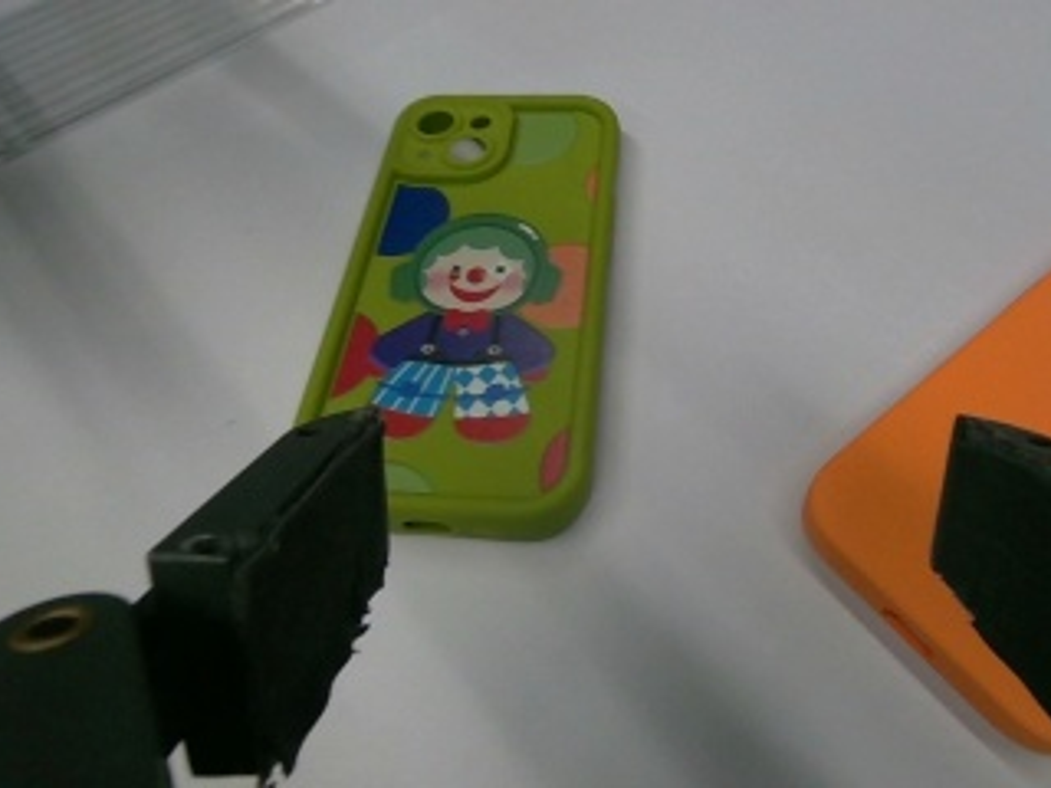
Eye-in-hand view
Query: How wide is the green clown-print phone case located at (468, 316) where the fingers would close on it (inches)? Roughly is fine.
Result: around 3 in
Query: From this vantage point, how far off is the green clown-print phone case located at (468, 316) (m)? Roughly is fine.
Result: around 0.19 m
